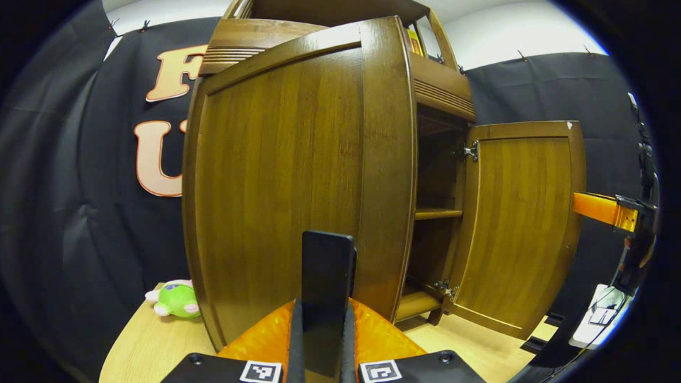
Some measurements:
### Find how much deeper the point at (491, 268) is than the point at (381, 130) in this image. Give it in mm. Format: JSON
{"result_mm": 262}

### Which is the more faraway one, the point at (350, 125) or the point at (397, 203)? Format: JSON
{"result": "point at (350, 125)"}

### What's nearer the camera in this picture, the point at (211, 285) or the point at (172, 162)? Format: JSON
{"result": "point at (211, 285)"}

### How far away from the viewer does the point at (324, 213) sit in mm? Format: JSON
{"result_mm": 159}

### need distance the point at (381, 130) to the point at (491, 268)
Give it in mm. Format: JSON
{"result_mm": 469}

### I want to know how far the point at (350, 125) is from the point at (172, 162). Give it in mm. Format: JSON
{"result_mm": 742}

